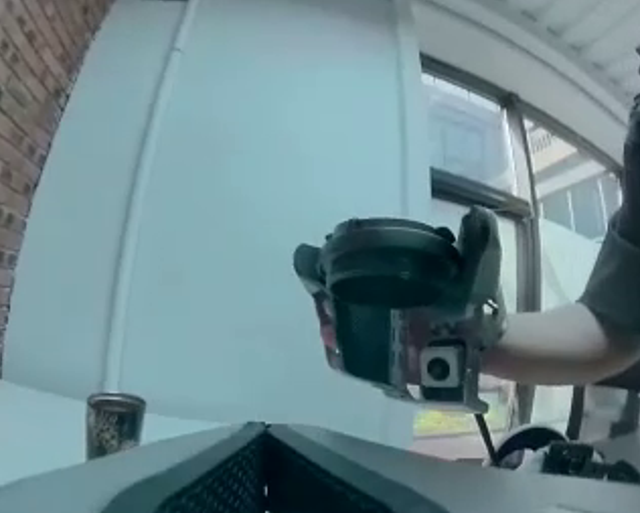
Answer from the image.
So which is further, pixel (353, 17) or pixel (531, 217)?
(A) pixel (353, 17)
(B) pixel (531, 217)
(B)
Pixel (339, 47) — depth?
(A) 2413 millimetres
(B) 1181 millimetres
(B)
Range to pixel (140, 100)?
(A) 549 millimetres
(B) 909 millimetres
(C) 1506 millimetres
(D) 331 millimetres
(B)
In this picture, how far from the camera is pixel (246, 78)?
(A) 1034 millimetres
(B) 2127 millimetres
(A)
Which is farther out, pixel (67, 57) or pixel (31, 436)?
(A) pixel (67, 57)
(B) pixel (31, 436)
(A)
